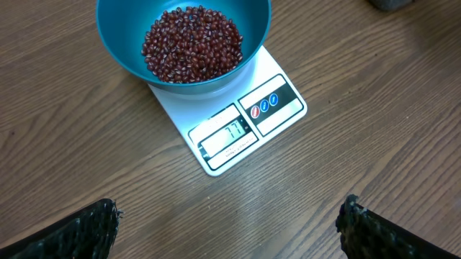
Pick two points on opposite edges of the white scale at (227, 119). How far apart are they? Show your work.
Actual size ≈ 15.1 cm
Opposite edges: (180, 133), (279, 67)
Size in the image = √((279 − 180)² + (133 − 67)²) = 119 px
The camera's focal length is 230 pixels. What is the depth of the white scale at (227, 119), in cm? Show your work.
Depth = focal length × actual size ÷ size in the image = 230 × 15.1 ÷ 119 = 29.2 cm
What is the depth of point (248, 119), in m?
0.286
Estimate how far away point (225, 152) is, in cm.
27.8
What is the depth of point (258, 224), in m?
0.275
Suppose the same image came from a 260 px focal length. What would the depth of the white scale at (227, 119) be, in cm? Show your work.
Depth = focal length × actual size ÷ size in the image = 260 × 15.1 ÷ 119 = 33.0 cm
